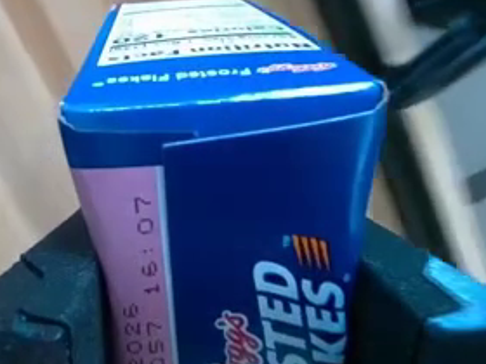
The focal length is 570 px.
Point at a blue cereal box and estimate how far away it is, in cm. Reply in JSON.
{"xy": [221, 203], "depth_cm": 7.1}
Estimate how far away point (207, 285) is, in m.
0.074
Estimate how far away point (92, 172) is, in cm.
7.1
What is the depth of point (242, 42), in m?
0.096
